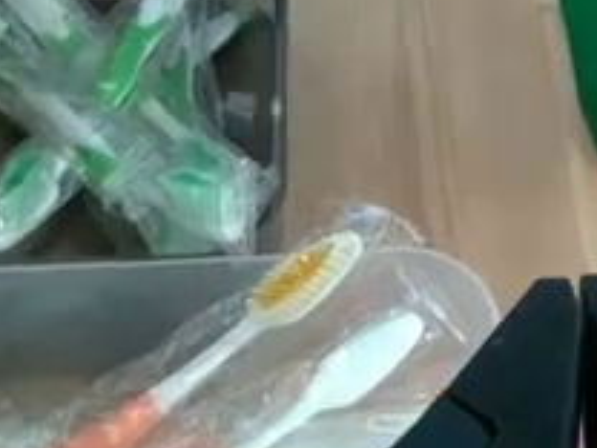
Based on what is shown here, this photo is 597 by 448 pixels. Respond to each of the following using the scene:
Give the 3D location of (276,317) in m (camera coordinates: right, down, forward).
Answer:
(-0.004, 0.023, 0.247)

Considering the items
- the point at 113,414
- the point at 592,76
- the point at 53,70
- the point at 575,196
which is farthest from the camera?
the point at 592,76

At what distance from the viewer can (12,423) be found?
10.76 inches

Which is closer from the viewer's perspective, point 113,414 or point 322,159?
point 113,414

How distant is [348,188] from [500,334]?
290 mm

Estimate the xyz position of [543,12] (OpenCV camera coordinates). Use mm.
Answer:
(117, -101, 428)

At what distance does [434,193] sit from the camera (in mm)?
371

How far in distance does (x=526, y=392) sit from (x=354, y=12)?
14.73 inches

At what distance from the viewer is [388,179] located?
14.77 inches

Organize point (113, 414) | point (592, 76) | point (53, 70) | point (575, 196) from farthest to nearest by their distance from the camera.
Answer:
point (592, 76), point (575, 196), point (53, 70), point (113, 414)

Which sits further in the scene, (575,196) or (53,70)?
(575,196)

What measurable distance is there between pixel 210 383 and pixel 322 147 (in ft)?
0.517

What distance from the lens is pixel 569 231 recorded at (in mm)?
359

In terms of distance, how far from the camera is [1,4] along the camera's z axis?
0.385 m

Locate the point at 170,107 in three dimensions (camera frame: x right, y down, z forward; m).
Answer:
(-0.042, -0.040, 0.334)

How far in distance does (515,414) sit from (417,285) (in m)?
0.179

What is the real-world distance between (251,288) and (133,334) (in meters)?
0.039

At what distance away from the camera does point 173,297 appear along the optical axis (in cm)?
26.4

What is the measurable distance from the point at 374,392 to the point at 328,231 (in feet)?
0.147

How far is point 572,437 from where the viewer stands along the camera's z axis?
6.6 centimetres

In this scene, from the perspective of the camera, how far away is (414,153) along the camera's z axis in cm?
38.2

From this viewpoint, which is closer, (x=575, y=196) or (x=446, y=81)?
(x=575, y=196)

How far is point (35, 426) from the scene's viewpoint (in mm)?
265
